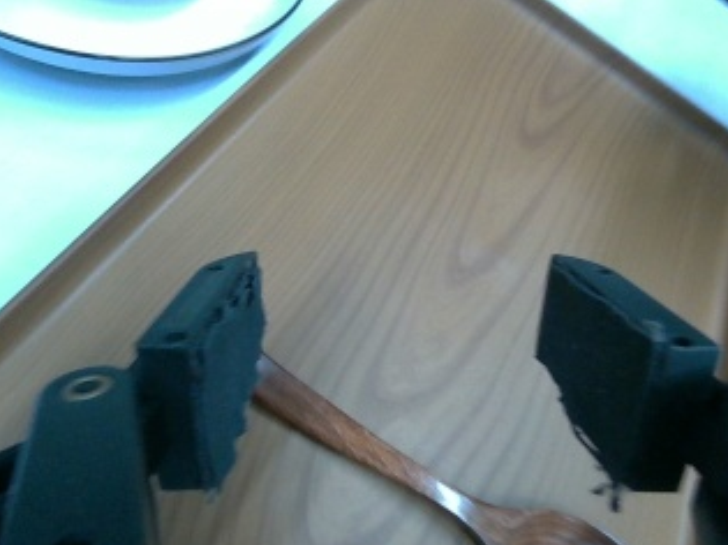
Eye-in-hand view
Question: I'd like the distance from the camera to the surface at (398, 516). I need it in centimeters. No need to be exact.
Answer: 17 cm

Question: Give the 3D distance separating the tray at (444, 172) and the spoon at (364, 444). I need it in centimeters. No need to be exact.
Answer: 14 cm

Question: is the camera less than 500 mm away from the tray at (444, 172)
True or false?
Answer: true

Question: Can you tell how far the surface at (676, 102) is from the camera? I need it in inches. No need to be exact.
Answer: 13 in

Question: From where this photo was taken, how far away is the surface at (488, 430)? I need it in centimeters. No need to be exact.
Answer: 20 cm

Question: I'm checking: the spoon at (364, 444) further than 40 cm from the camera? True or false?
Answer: false

